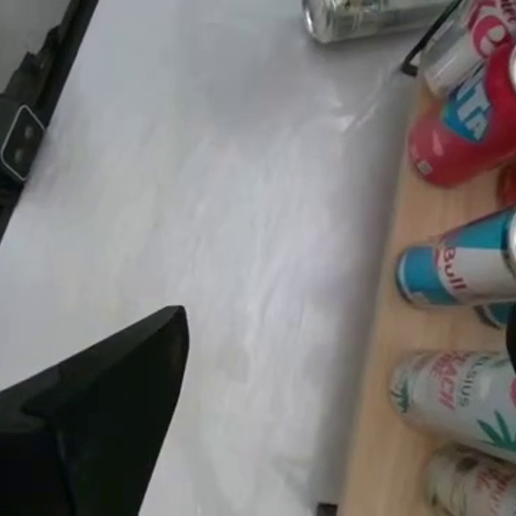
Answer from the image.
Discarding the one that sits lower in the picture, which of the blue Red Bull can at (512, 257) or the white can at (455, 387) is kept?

the blue Red Bull can

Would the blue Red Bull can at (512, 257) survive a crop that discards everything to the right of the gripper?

no

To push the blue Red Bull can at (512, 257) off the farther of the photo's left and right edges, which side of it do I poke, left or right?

right

